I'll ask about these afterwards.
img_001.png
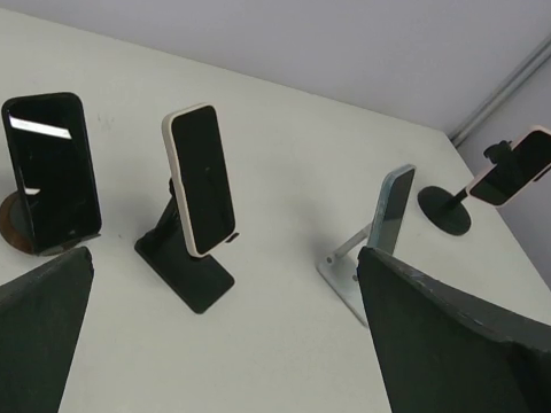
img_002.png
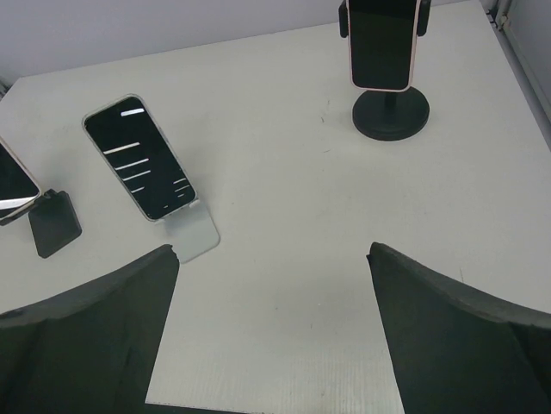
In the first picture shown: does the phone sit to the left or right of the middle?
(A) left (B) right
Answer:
A
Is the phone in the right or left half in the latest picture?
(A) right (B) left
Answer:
B
